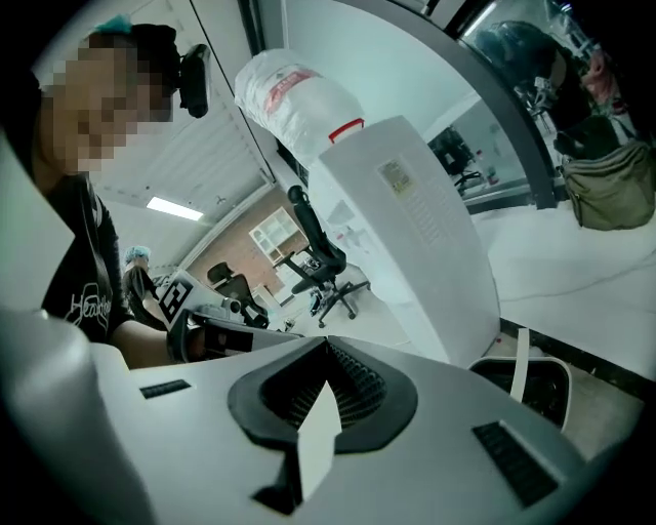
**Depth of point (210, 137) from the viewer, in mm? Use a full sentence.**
Seen from the camera, point (210, 137) lies at a depth of 1526 millimeters.

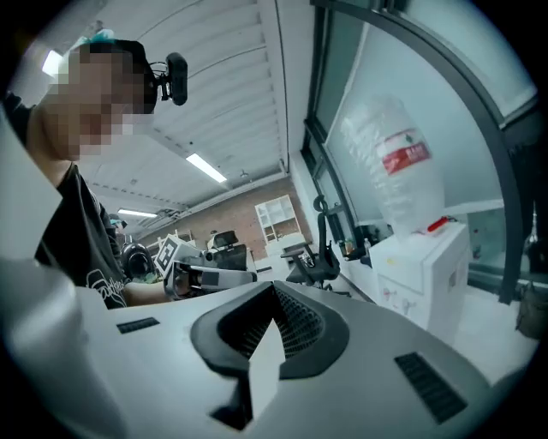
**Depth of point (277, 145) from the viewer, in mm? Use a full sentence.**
Seen from the camera, point (277, 145) lies at a depth of 2780 millimeters.

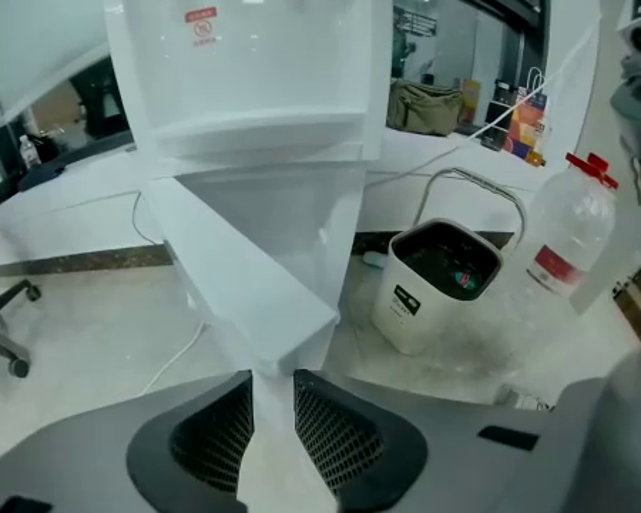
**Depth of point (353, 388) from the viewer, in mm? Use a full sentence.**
Seen from the camera, point (353, 388) lies at a depth of 87 millimeters.

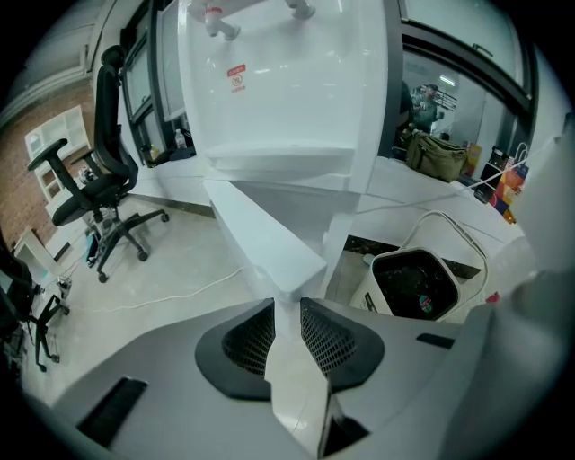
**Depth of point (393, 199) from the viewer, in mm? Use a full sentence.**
Seen from the camera, point (393, 199) lies at a depth of 392 millimeters.

